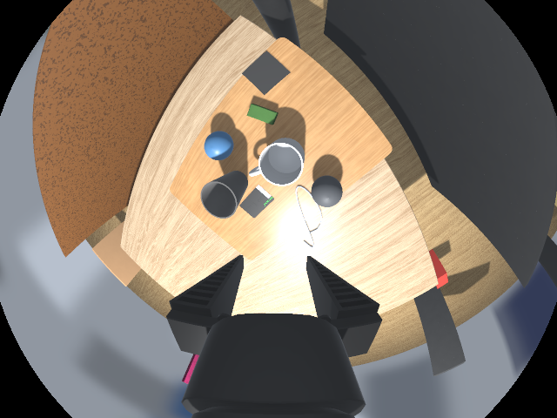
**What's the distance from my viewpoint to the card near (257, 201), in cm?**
46.5 cm

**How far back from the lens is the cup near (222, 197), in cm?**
42.2 cm

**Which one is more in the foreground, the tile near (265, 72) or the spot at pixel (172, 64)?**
The tile near (265, 72)

